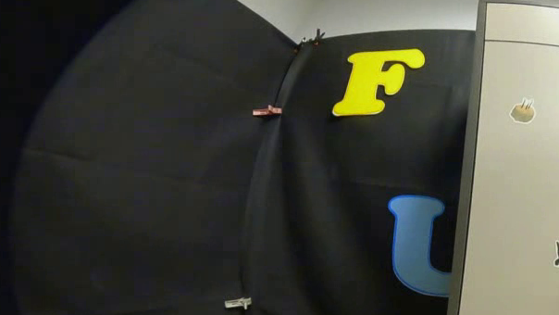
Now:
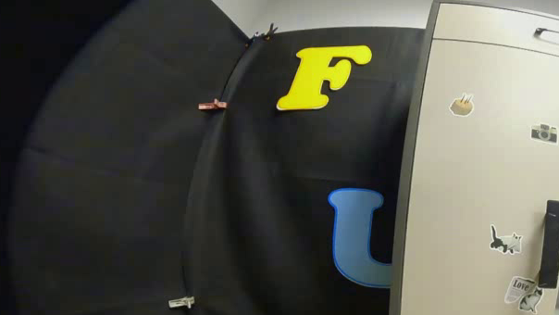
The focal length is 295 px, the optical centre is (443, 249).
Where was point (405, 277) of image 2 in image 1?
[464, 287]
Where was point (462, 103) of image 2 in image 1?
[522, 108]
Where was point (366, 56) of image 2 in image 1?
[419, 60]
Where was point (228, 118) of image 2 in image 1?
[283, 123]
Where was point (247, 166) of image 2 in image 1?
[305, 172]
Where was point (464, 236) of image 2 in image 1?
[525, 250]
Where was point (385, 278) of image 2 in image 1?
[444, 287]
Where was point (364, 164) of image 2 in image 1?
[425, 171]
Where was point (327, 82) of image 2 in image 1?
[381, 87]
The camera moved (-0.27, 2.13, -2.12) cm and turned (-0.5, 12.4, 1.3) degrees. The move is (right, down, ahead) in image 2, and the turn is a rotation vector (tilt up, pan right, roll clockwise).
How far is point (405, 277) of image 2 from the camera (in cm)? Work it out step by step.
Match in image 1: (464, 287)
Lens distortion: too large to triangulate
Estimated depth: about 45.4 cm
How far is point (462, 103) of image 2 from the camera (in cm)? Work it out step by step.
Match in image 1: (522, 108)
Lens distortion: too large to triangulate
Estimated depth: about 43.4 cm
